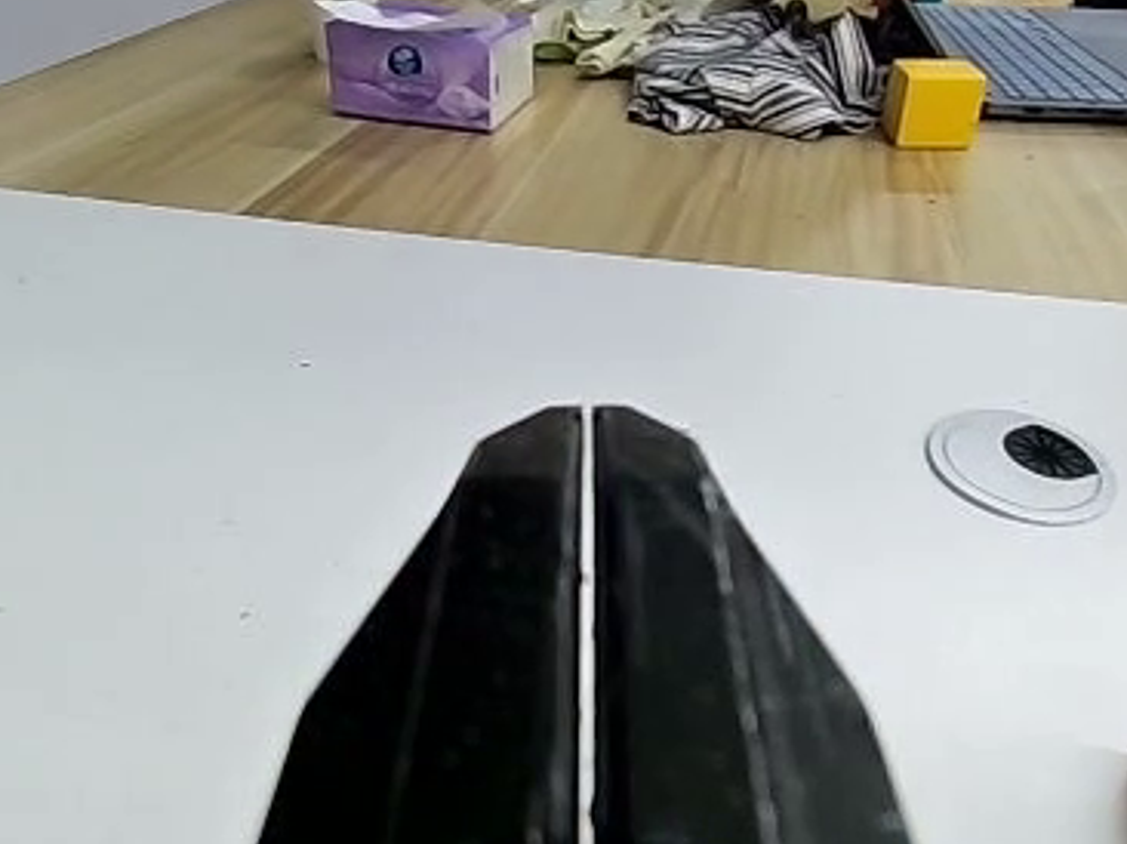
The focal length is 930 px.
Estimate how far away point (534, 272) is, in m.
0.41
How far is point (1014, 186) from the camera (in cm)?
51.4
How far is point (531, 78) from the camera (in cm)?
68.6
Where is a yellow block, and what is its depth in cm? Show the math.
Pixel: (937, 100)
Opposite edges: (888, 103), (980, 103)
Apparent size = 980 - 888 = 92 px
Physical size ≈ 5.4 cm
Depth = focal length × physical size / apparent size = 930 × 5.4 / 92 = 54.6 cm
